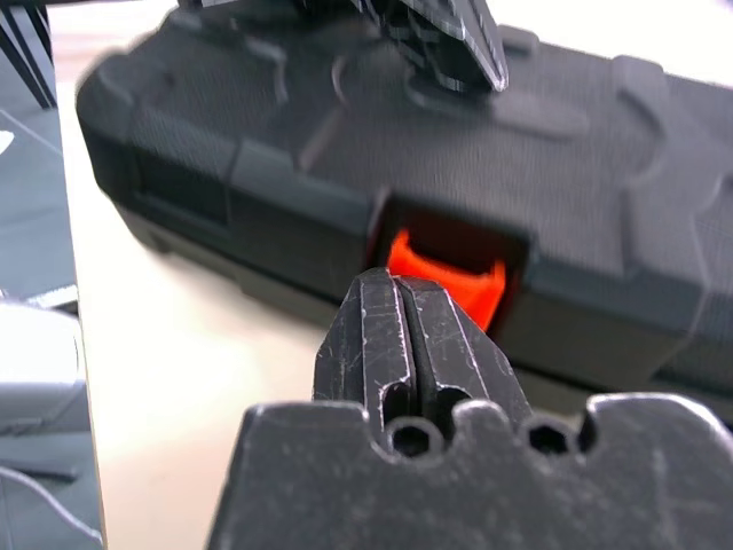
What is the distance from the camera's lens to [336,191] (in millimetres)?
112

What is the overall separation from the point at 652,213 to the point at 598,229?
0.019 metres

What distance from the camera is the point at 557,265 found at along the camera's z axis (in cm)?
10.7

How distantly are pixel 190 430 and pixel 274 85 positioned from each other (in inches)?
4.15

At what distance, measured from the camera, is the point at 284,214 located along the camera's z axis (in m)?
0.117

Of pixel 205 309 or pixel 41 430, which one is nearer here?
pixel 205 309

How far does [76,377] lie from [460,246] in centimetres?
33.8

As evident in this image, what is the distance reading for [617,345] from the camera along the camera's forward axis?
0.362 ft

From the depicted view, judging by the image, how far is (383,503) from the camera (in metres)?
0.043

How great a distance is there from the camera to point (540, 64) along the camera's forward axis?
6.62 inches

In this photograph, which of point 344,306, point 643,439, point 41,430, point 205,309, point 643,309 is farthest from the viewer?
point 41,430

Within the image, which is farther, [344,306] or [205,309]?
[205,309]

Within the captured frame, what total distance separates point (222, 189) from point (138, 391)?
0.227 ft

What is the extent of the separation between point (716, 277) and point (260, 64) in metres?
0.134

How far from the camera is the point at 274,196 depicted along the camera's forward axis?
11.5 cm

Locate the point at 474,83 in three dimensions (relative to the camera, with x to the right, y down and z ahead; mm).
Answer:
(36, -62, 150)

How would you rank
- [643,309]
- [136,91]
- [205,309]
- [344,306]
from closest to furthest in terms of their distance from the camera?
1. [344,306]
2. [643,309]
3. [136,91]
4. [205,309]

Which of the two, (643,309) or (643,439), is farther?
(643,309)

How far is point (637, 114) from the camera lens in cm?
15.4

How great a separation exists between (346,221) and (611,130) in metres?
0.096

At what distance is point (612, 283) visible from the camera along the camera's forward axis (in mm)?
105

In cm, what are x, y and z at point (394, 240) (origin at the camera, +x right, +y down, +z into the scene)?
(0.8, -0.8, 11.8)

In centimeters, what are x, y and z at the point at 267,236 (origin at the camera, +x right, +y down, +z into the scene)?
(-2.7, -0.9, 12.6)
